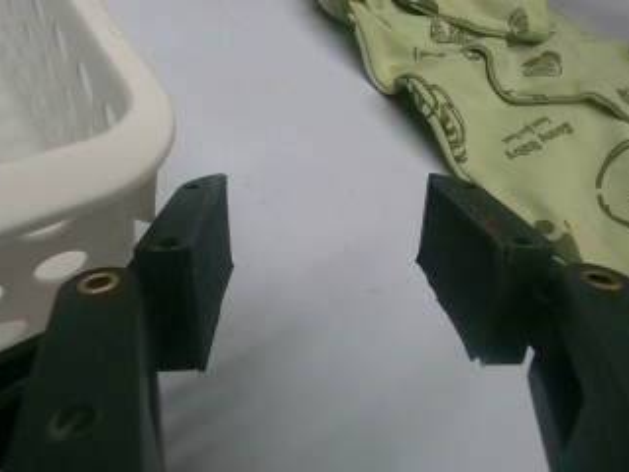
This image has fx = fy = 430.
<question>ok so the spot at (22, 315) and the spot at (297, 217), which one is further away from the camera in this shot</question>
<answer>the spot at (297, 217)</answer>
<question>In this picture, how far from the camera is the spot at (543, 22)?</question>
<answer>approximately 0.307 m</answer>
<question>Depth check: which is nearer the camera, the spot at (313, 443) or the spot at (14, 154)?</question>
<answer>the spot at (313, 443)</answer>
<question>Is the separation between the spot at (205, 327) and the camera under 0.19 m?</question>
<answer>yes</answer>
<question>For this image, determine the depth of the spot at (234, 323).</question>
<answer>approximately 0.130 m</answer>
<question>How far off is the spot at (205, 327) from the spot at (297, 217)?</question>
<answer>approximately 0.086 m</answer>
<question>Give the 3D distance separating the spot at (313, 443) and the spot at (543, 22).</question>
<answer>approximately 0.328 m</answer>
